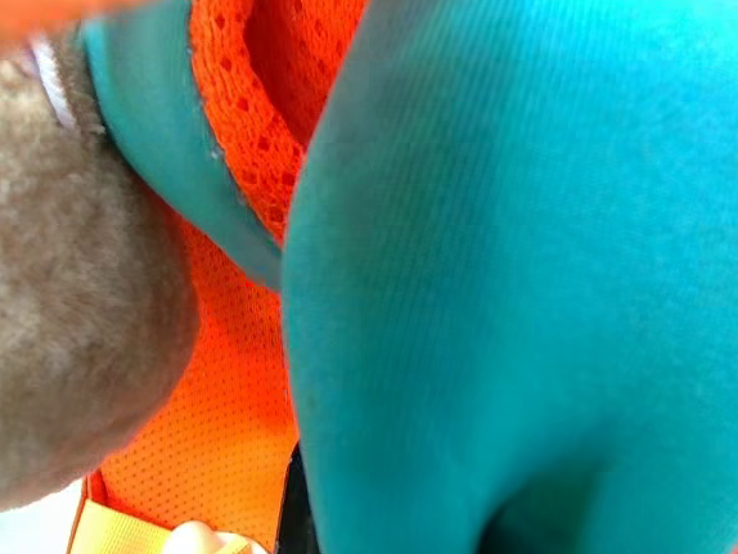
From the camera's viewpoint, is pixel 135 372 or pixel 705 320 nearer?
pixel 705 320

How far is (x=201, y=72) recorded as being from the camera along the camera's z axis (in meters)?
0.069

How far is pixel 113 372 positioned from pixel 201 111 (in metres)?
0.040

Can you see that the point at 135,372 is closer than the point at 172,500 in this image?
Yes

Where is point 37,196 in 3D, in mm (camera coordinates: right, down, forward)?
(-43, -10, 64)

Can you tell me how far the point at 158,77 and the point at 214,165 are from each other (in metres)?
0.013

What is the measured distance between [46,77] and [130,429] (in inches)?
2.20

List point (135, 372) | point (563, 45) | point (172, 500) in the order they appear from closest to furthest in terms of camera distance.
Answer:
point (563, 45)
point (135, 372)
point (172, 500)

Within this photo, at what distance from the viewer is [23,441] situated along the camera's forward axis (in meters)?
0.067

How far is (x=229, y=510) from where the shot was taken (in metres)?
0.130

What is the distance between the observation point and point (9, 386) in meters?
0.062

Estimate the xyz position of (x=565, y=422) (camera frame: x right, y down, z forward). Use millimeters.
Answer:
(23, 17, 58)

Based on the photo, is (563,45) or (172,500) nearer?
(563,45)

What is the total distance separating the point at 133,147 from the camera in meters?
0.071

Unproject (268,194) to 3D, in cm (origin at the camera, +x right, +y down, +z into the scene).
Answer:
(-1.4, -1.2, 7.2)

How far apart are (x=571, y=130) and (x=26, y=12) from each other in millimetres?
76

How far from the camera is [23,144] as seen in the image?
0.065 metres

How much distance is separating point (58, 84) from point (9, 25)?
0.041ft

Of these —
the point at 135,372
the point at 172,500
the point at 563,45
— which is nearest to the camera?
the point at 563,45

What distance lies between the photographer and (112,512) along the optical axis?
0.435 feet

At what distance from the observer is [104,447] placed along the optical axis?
3.15 inches

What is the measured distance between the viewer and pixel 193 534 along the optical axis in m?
0.128
